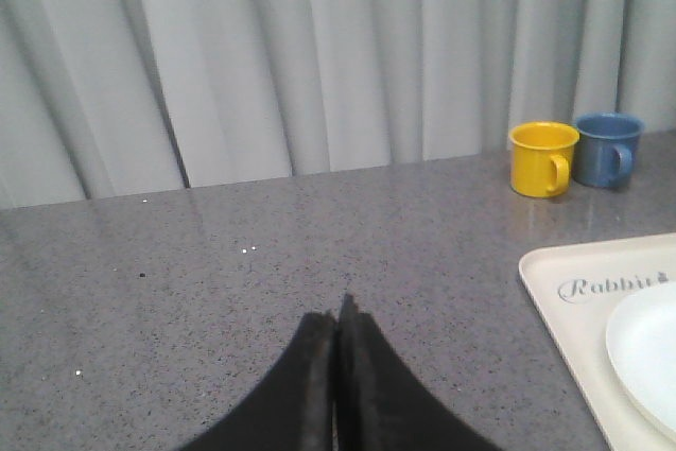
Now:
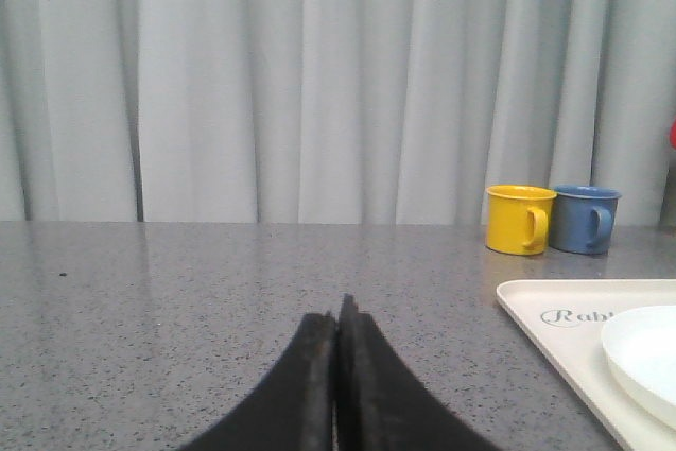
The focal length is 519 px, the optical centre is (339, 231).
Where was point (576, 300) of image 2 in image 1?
[592, 266]
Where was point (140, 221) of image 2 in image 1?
[185, 183]
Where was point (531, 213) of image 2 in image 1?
[552, 163]
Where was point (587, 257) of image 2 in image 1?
[609, 192]
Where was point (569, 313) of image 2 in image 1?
[584, 283]
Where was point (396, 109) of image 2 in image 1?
[415, 48]
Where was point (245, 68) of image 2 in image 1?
[258, 28]
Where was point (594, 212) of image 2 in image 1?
[615, 152]
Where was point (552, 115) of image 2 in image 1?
[579, 30]
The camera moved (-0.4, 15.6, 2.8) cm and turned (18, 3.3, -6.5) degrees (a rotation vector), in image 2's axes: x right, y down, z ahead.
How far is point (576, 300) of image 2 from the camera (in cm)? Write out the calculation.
In image 1: (592, 266)
Lens distortion: small
Corrected for the turn = (592, 266) rotated by (-18, -3.3, 6.5) degrees = (560, 465)
Parallax in y = 465 - 300 = 165 px
Pixels from centre = 465 - 231 = 234 px
Depth = (focal length · move down - pixels from centre · move ahead) / parallax = (519 · 15.6 - 234 · 2.8) / 165 = (8096.4 - 655.2) / 165 = 7441.2 / 165 = 45.1 cm
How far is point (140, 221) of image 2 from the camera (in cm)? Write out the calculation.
In image 1: (185, 183)
Lens distortion: small
Corrected for the turn = (185, 183) rotated by (-18, -3.3, 6.5) degrees = (146, 329)
Parallax in y = 329 - 221 = 108 px
Pixels from centre = 329 - 231 = 98 px
Depth = (focal length · move down - pixels from centre · move ahead) / parallax = (519 · 15.6 - 98 · 2.8) / 108 = (8096.4 - 274.4) / 108 = 7822 / 108 = 72.4 cm
